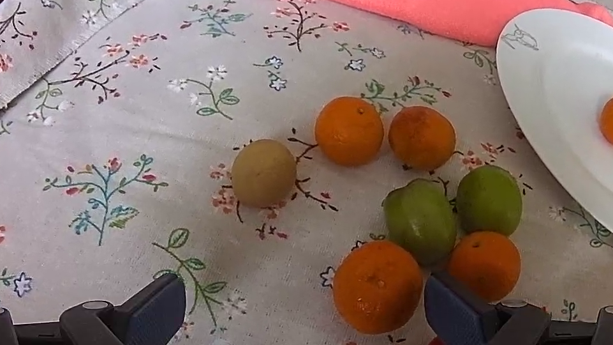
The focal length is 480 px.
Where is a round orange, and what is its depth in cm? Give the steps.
Pixel: (379, 282)
Edges: (350, 324), (405, 250)
Span in pixels = sqrt((405 - 350)^2 + (324 - 250)^2) = 92 px
Physical span: about 3.4 cm
Depth = focal length * physical span / span in pixels = 480 * 3.4 / 92 = 17.7 cm
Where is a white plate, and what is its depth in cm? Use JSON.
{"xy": [563, 62], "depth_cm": 28.4}
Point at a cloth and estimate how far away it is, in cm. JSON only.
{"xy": [39, 181], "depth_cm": 19.8}
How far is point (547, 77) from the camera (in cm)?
27.0
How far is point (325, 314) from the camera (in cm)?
18.0
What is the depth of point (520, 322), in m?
0.091
